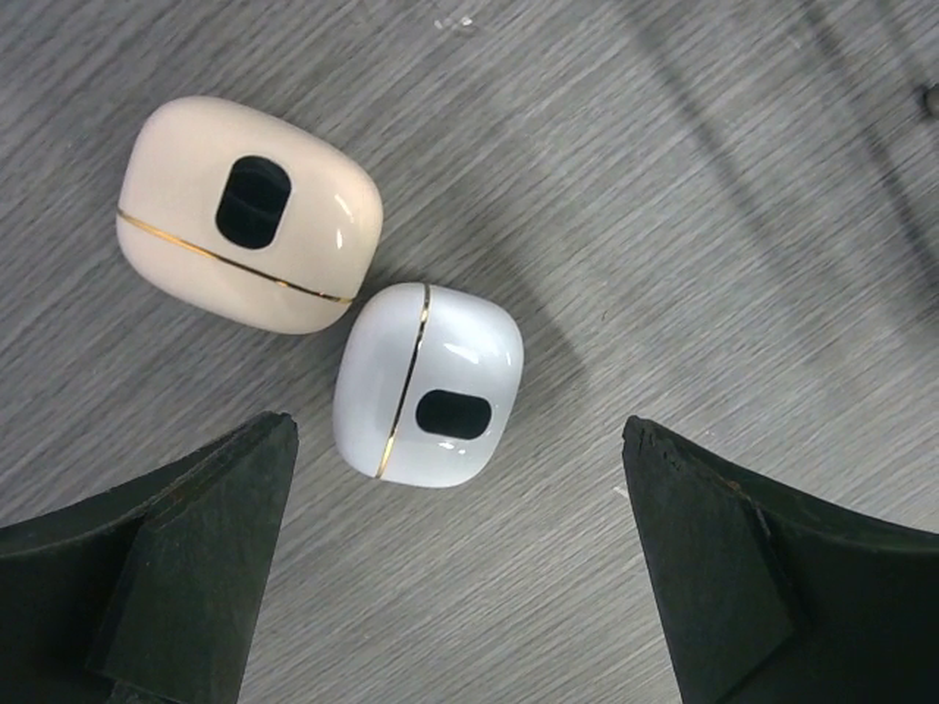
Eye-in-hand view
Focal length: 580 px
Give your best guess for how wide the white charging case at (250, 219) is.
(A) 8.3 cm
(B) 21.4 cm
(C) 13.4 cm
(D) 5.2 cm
(D) 5.2 cm
